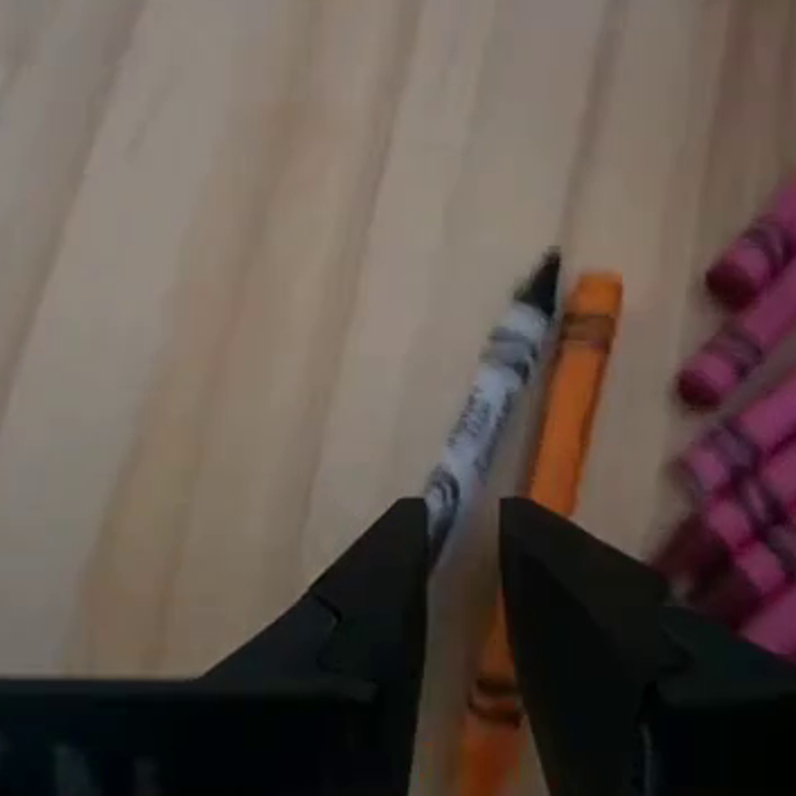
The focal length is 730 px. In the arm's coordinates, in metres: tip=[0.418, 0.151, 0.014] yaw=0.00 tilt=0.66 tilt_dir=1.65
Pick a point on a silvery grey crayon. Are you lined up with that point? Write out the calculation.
Silvery grey crayon: pixel (479, 422)
Going straight down, the gripper lands at: (476, 542)
Offset right in the picture ≈ 0.001 m
Offset up in the picture ≈ 0.019 m
Picture right, in the arm's axes = (cos(yaw), sin(yaw)) = (cos(0.00), sin(0.00)) = (1.000, 0.000)
Picture up, in the arm's axes = (-sin(yaw), cos(yaw)) = (0.000, 1.000)
Move = offset right × picture right + offset up × picture up = 0.001 × (1.000, 0.000) + 0.019 × (0.000, 1.000) = (0.001, 0.019) m
Target = tip + move = (0.418, 0.151) + (0.001, 0.019) = (0.419, 0.170) m
Length of the move = √(0.001² + 0.019²) = 0.019 m
Lined up (within 0.02 m)? 0.019 < 0.02, so yes
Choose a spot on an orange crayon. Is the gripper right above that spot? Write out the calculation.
Orange crayon: pixel (553, 434)
Going straight down, the gripper lands at: (476, 542)
Offset right in the picture ≈ 0.013 m
Offset up in the picture ≈ 0.016 m
Picture right, in the arm's axes = (cos(yaw), sin(yaw)) = (cos(0.00), sin(0.00)) = (1.000, 0.000)
Picture up, in the arm's axes = (-sin(yaw), cos(yaw)) = (0.000, 1.000)
Move = offset right × picture right + offset up × picture up = 0.013 × (1.000, 0.000) + 0.016 × (0.000, 1.000) = (0.013, 0.016) m
Target = tip + move = (0.418, 0.151) + (0.013, 0.016) = (0.431, 0.167) m
Length of the move = √(0.013² + 0.016²) = 0.021 m
Lined up (within 0.02 m)? 0.021 ≥ 0.02, so no
